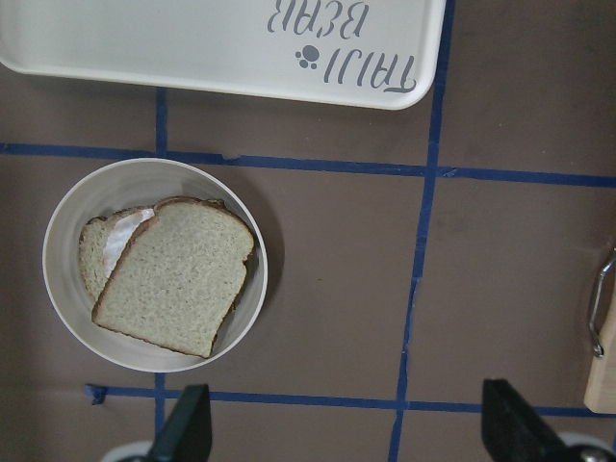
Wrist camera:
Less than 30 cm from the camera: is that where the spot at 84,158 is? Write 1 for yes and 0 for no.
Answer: 0
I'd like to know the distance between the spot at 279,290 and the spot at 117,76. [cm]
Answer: 23.8
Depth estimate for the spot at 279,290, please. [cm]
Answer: 43.3
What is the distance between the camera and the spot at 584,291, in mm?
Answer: 433
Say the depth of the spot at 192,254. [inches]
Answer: 15.2
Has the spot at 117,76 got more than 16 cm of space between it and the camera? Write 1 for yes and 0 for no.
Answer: 1
